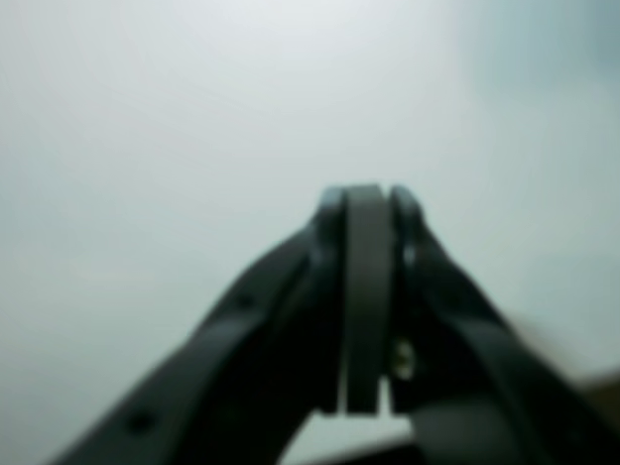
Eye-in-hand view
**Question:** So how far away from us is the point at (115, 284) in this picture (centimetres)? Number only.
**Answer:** 20.0

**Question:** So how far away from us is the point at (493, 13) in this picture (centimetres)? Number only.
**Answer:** 14.9

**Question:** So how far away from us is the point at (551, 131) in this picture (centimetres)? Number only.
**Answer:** 14.5

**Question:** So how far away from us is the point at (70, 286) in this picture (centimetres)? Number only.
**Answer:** 20.7

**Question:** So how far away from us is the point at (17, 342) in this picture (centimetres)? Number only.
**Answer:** 21.8

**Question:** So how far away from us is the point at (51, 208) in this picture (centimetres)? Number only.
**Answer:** 20.7

